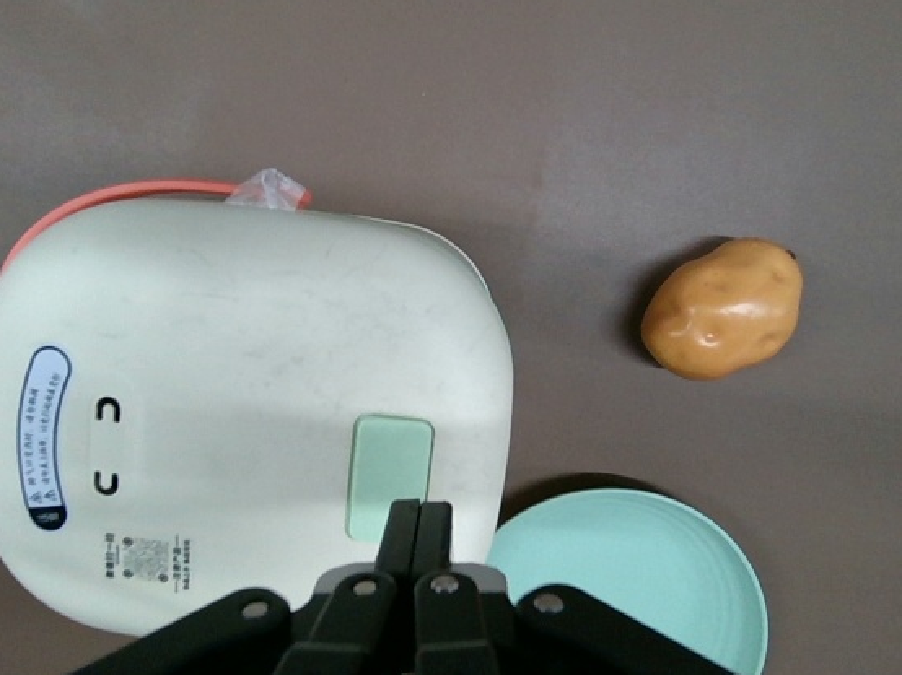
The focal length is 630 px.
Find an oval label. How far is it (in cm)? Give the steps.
Position in the image: (46, 439)
Endpoints: (16, 437), (57, 438)
Apparent size = sqrt((57 - 16)**2 + (438 - 437)**2) = 41 px
True size ~ 1.4 cm
Distance from the camera = focal length * true size / apparent size = 630 * 1.4 / 41 = 21.5 cm
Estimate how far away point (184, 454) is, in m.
0.20
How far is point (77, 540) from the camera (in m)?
0.21
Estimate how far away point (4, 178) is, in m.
0.38
